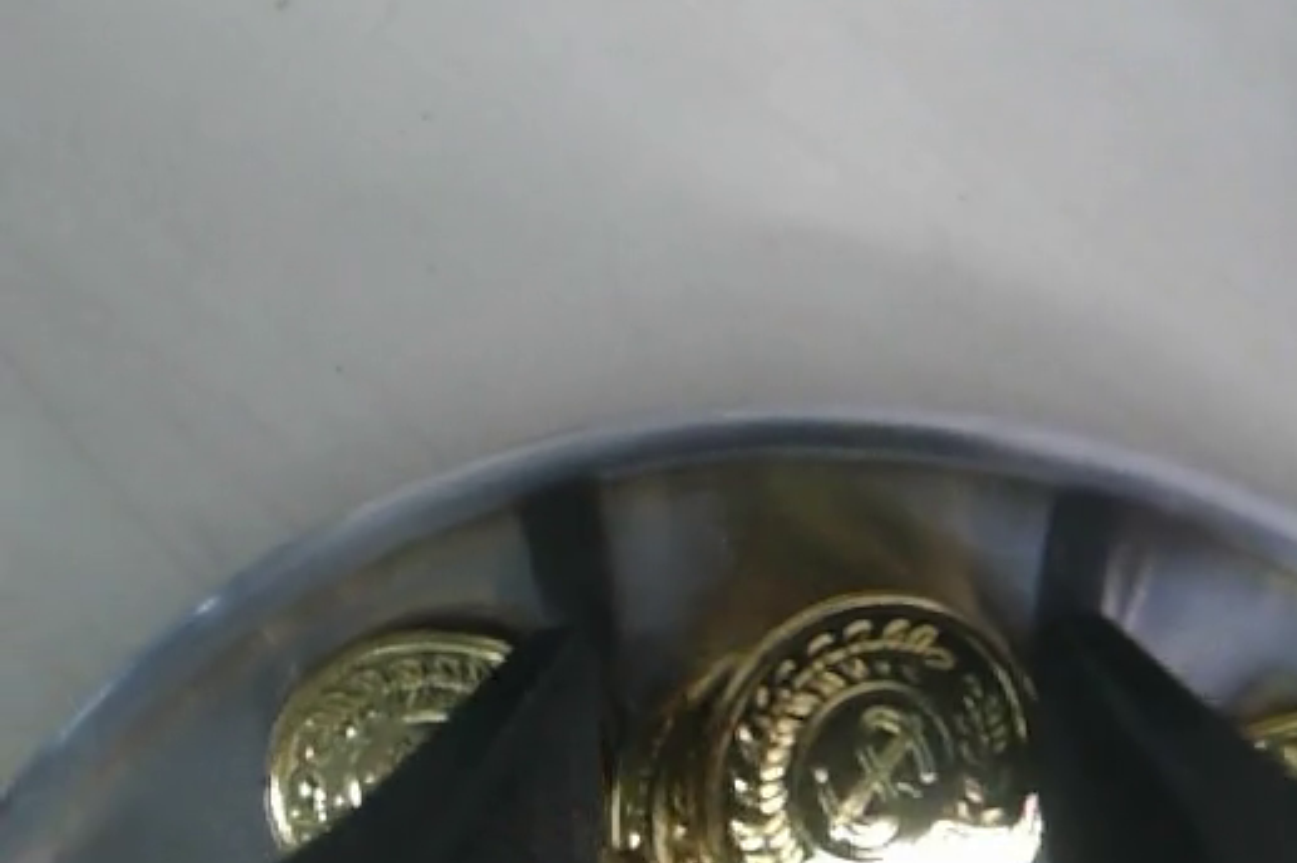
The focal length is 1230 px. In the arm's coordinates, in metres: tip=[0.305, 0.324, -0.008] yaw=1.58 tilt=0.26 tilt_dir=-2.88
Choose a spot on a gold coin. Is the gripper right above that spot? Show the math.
Gold coin: pixel (854, 781)
Going straight down, the gripper lands at: (814, 717)
Offset right in the image: about 0.004 m
Offset up in the image: about -0.003 m
Image right, in the arm's axes = (cos(yaw), sin(yaw)) = (cos(1.58), sin(1.58)) = (-0.009, 1.000)
Image up, in the arm's axes = (-sin(yaw), cos(yaw)) = (-1.000, -0.009)
Move = offset right * image right + offset up * image up = 0.004 * (-0.009, 1.000) + (-0.003) * (-1.000, -0.009) = (0.003, 0.004) m
Goal = tip + move = (0.305, 0.324) + (0.003, 0.004) = (0.308, 0.328) m
Length of the move = sqrt(0.003^2 + 0.004^2) = 0.005 m
Lined up (within 0.02 m)? 0.005 < 0.02, so yes
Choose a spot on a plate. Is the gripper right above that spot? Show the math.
Plate: pixel (756, 437)
Going straight down, the gripper lands at: (814, 717)
Offset right in the image: about -0.007 m
Offset up in the image: about 0.026 m
Image right, in the arm's axes = (cos(yaw), sin(yaw)) = (cos(1.58), sin(1.58)) = (-0.009, 1.000)
Image up, in the arm's axes = (-sin(yaw), cos(yaw)) = (-1.000, -0.009)
Move = offset right * image right + offset up * image up = -0.007 * (-0.009, 1.000) + 0.026 * (-1.000, -0.009) = (-0.026, -0.007) m
Goal = tip + move = (0.305, 0.324) + (-0.026, -0.007) = (0.279, 0.317) m
Length of the move = sqrt((-0.026)^2 + (-0.007)^2) = 0.027 m
Lined up (within 0.02 m)? 0.027 >= 0.02, so no
